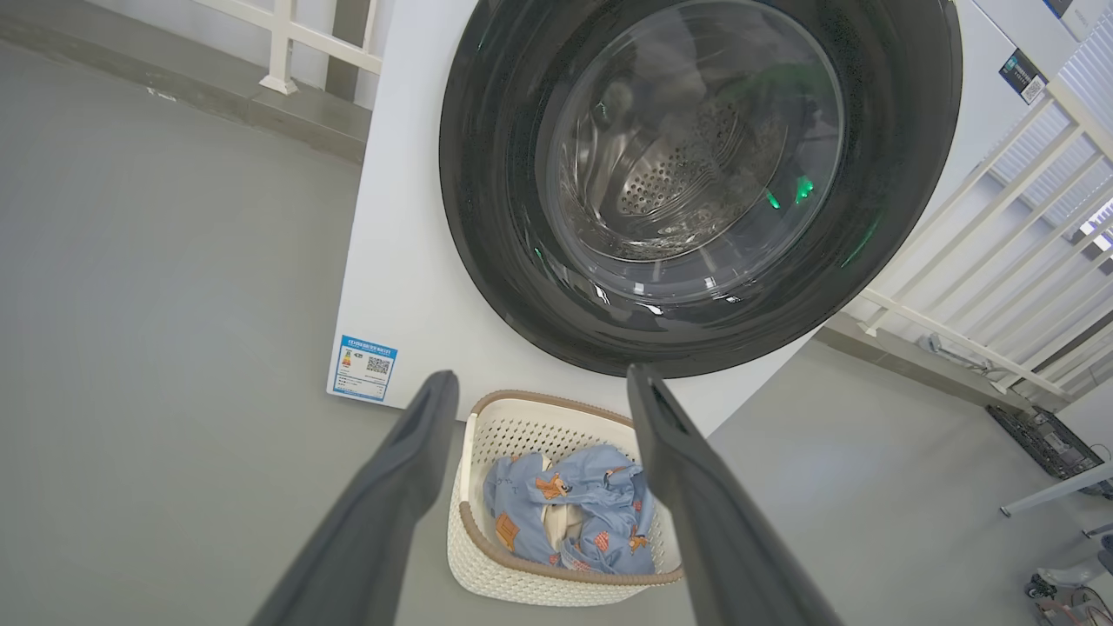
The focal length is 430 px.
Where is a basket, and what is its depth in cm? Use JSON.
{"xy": [523, 422], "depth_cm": 58.2}
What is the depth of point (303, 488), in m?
0.483
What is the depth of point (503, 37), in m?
0.317
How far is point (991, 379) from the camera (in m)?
1.893
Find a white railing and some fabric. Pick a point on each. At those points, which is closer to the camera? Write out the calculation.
White railing: at (288, 31), depth ≈ 94.7 cm
Fabric: at (593, 481), depth ≈ 55.2 cm
Comparison: 55.2 < 94.7
Closer: fabric
